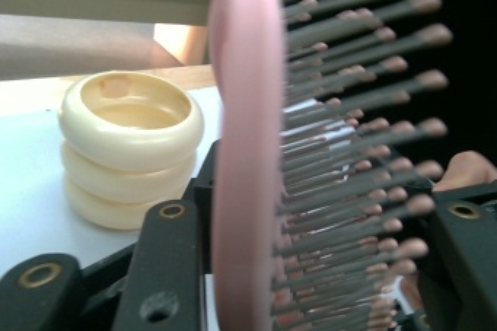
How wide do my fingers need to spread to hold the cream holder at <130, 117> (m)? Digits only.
0.096
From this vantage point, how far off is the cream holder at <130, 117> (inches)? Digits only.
10.9
